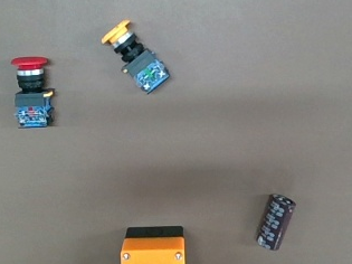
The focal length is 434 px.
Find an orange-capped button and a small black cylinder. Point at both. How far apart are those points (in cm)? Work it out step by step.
Orange-capped button: pixel (133, 56), depth ≈ 47.7 cm
Small black cylinder: pixel (275, 221), depth ≈ 51.6 cm
Gap in the image plane ≈ 25.3 cm
Depth gap = 51.6 - 47.7 = 3.9 cm
Distance = sqrt(gap in the image plane^2 + depth gap^2) = sqrt(25.3^2 + 3.9^2) = 25.6 cm
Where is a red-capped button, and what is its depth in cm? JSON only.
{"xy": [31, 92], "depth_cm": 49.1}
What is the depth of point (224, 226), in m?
0.54
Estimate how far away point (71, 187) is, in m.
0.53
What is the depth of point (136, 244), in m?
0.50
